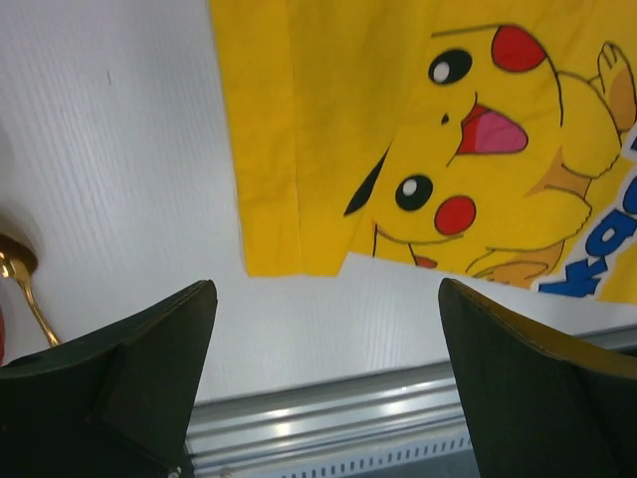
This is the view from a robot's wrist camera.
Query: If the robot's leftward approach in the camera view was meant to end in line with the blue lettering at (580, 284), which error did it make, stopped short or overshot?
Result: overshot
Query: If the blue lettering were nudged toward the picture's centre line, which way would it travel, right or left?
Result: left
